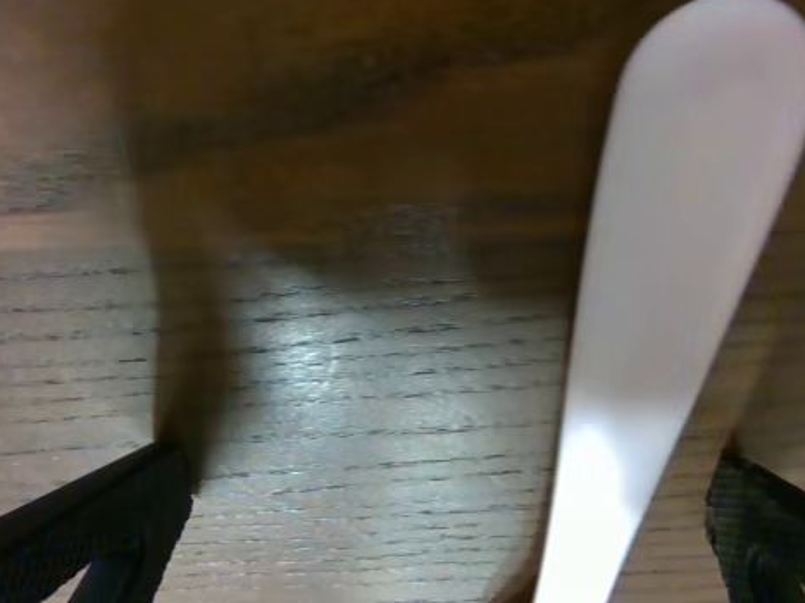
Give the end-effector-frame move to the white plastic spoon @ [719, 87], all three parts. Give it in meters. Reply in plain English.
0.031m right, 0.066m up and 0.005m back to reach the white plastic spoon @ [719, 87].
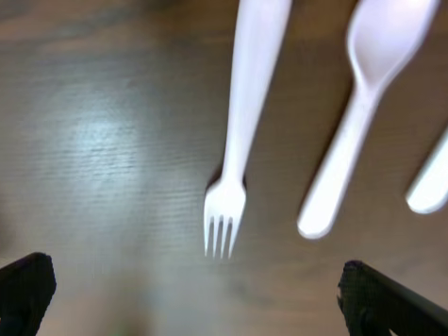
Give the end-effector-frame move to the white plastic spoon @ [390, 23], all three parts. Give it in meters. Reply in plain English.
0.085m right, 0.074m up and 0.074m forward to reach the white plastic spoon @ [390, 23].
